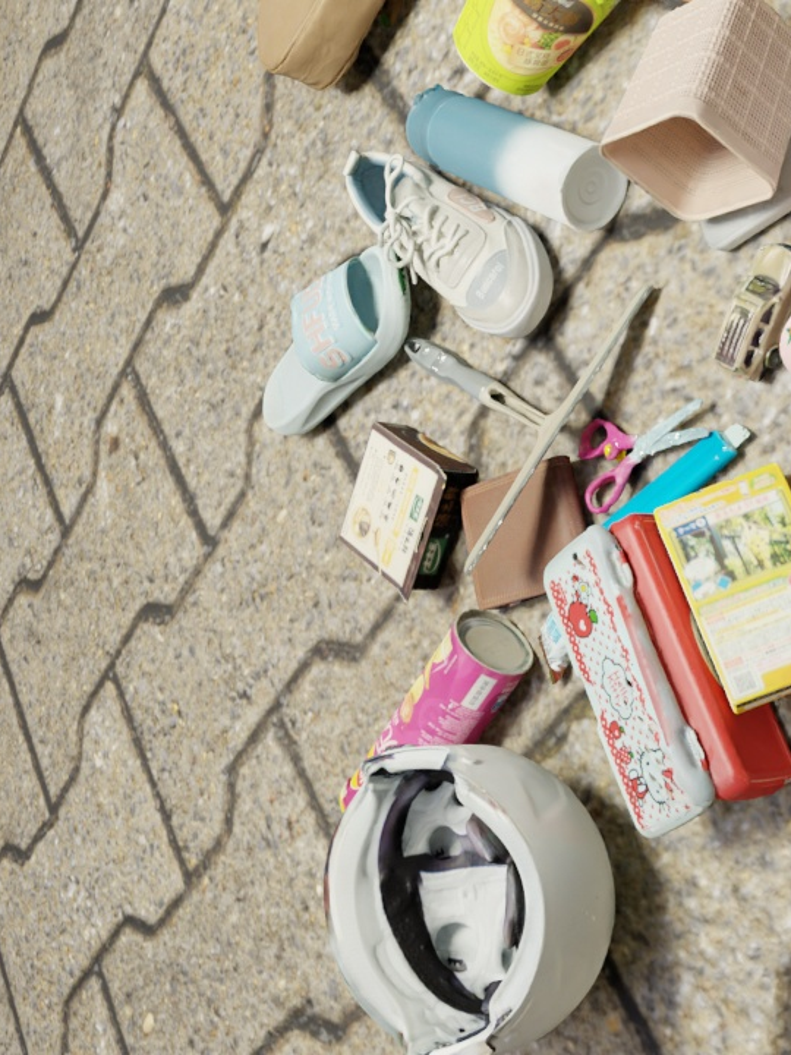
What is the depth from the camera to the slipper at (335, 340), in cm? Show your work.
Edges: (262, 403), (408, 274)
True size parallel to the image plane ~ 17.4 cm
Size in the image = sqrt((408 - 262)**2 + (403 - 274)**2) = 195 px
Focal length ~ 1340 px
Depth = focal length * true size / size in the image = 1340 * 17.4 / 195 = 119.6 cm
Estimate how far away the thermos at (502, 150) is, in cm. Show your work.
Edges: (409, 112), (623, 201)
True size parallel to the image plane ~ 18.0 cm
Size in the image = sqrt((623 - 409)**2 + (201 - 112)**2) = 232 px
Depth = focal length * true size / size in the image = 1340 * 18.0 / 232 = 104.0 cm
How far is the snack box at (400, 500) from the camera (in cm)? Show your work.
Edges: (429, 437), (383, 577)
True size parallel to the image plane ~ 12.3 cm
Size in the image = sqrt((429 - 383)**2 + (577 - 437)**2) = 147 px
Depth = focal length * true size / size in the image = 1340 * 12.3 / 147 = 112.1 cm
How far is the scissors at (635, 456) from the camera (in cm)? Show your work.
Edges: (584, 497), (705, 401)
True size parallel to the image plane ~ 11.0 cm
Size in the image = sqrt((705 - 584)**2 + (497 - 401)**2) = 154 px
Depth = focal length * true size / size in the image = 1340 * 11.0 / 154 = 95.7 cm
